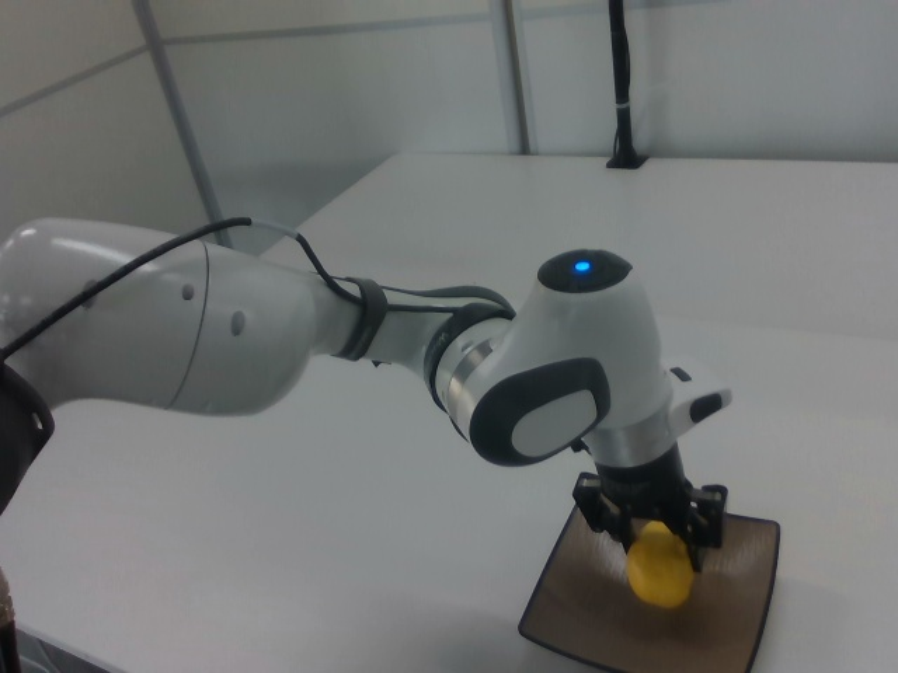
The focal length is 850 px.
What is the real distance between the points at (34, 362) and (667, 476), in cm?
49.9
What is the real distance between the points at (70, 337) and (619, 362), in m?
0.377
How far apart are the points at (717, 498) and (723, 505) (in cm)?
1.8
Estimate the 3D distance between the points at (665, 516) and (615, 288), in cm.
25.8
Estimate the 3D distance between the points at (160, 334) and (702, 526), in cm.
53.2
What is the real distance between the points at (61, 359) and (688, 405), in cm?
47.1
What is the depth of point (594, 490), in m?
0.805
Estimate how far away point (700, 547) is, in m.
0.793
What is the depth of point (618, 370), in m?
0.643
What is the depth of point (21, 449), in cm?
45.2
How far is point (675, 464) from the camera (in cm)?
73.4
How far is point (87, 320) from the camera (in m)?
0.472
